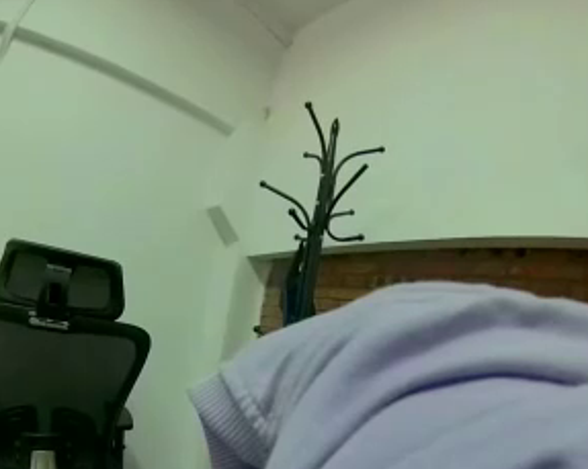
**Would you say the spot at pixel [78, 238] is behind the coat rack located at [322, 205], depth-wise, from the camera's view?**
Yes.

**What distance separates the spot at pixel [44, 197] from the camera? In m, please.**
1.2 meters.

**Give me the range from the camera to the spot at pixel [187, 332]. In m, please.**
1.5 meters.

